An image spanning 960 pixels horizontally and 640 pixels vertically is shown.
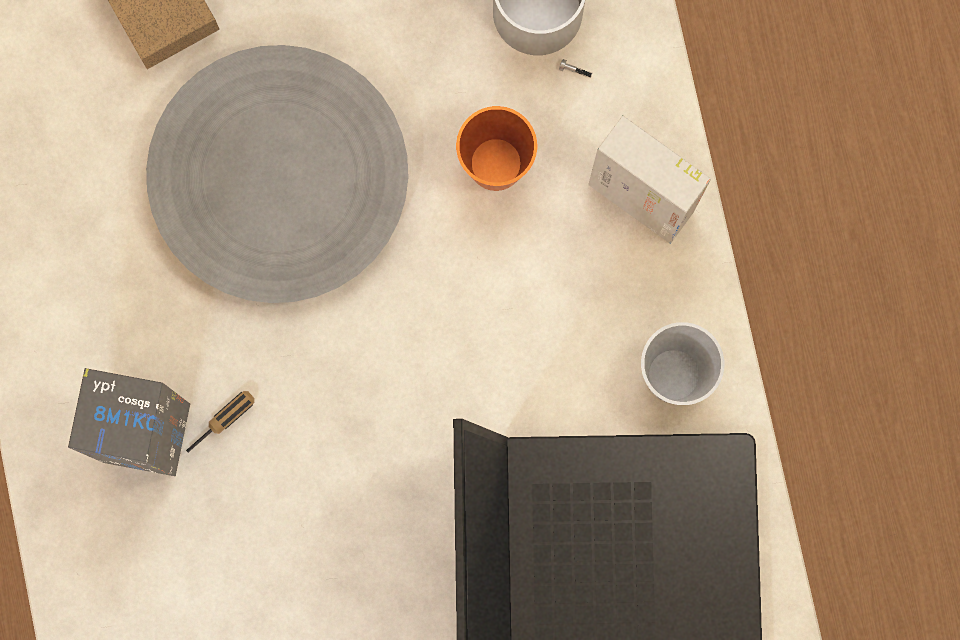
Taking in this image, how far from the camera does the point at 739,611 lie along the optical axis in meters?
2.20

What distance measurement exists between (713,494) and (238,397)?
45.3 centimetres

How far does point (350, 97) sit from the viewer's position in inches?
89.06

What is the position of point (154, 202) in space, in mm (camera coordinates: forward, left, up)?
(2241, 307, 111)

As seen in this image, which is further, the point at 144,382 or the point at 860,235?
the point at 860,235

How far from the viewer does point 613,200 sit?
2253 millimetres

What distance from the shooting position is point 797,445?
124.63 inches

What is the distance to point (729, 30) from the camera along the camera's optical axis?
3.24 metres

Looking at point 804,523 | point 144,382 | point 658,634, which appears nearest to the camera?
point 144,382

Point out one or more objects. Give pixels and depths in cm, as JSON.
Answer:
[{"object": "cup", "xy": [496, 147], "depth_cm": 226.7}, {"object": "screwdriver", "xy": [228, 415], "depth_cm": 222.3}]

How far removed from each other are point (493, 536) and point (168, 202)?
448 mm

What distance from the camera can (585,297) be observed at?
2253 millimetres

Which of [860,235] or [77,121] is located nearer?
[77,121]

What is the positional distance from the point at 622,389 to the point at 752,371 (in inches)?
4.89

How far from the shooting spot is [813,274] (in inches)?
125.78

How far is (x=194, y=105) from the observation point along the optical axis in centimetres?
226.0

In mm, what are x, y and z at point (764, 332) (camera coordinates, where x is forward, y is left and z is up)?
(3185, -381, -17)

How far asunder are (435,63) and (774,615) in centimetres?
61.4
